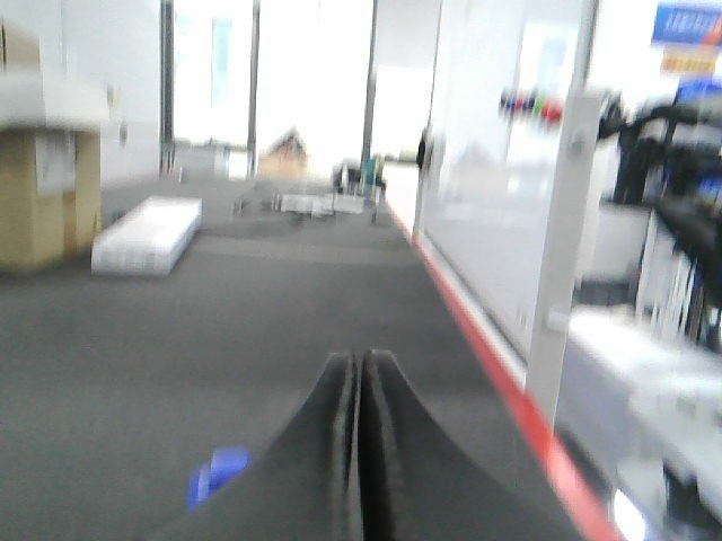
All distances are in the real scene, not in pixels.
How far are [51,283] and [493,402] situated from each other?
754 millimetres

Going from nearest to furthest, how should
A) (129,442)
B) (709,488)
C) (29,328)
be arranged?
(129,442) < (29,328) < (709,488)

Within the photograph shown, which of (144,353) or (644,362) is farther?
(644,362)

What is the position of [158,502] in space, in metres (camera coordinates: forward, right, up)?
(0.430, -0.154, -0.191)

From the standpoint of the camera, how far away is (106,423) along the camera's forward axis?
1.753ft

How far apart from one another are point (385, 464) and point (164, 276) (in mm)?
1041

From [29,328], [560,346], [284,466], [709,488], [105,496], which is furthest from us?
[709,488]

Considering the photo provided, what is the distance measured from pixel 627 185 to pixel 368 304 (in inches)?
30.11

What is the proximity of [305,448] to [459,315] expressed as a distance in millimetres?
906

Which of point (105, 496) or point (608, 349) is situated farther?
point (608, 349)

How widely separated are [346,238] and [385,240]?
0.365ft

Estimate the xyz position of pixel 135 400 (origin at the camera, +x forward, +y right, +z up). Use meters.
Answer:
(0.581, -0.232, -0.153)

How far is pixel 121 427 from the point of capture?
0.527 meters

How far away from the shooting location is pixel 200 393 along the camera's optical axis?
60.8 centimetres

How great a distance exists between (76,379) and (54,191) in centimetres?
56.3

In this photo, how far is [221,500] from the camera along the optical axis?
7.0cm

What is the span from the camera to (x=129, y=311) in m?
0.845

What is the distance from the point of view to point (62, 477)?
44.8cm

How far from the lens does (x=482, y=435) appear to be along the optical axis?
56.8 cm

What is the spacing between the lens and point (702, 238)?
1.182 m

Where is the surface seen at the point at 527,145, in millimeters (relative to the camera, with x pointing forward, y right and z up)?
(780, 232, 149)

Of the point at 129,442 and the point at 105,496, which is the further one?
the point at 129,442

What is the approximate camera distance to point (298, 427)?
92 millimetres
